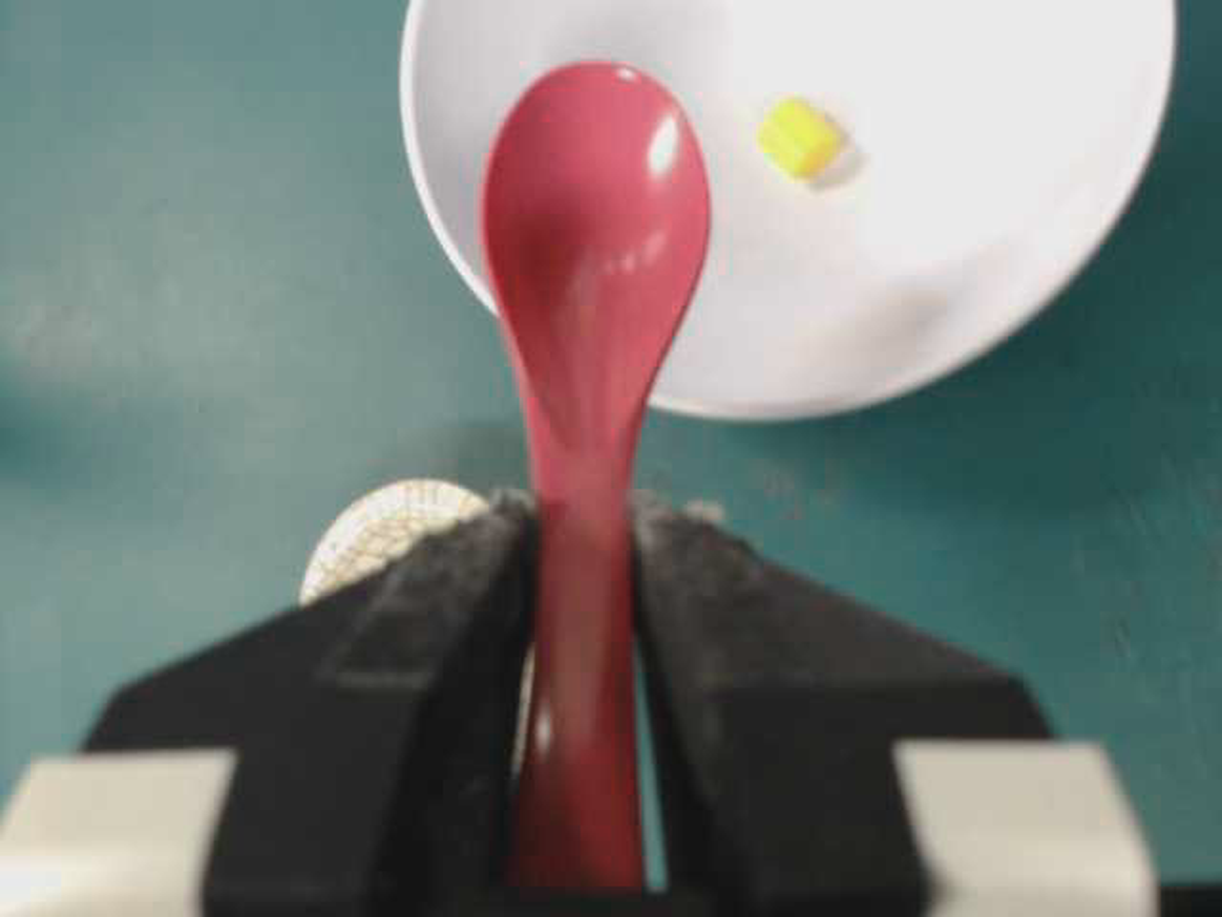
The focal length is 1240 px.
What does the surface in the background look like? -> It is a flat, teal-green surface with some light scuffs.
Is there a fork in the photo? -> No, there isn't.
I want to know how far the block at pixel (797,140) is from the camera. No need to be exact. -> 0.28 metres
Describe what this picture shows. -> A black gripper holds a reddish-pink spoon above a white bowl with a small yellow piece inside, with a round, pale patterned object partly hidden behind the gripper.
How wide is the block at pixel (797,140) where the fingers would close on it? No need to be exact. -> 0.02 metres
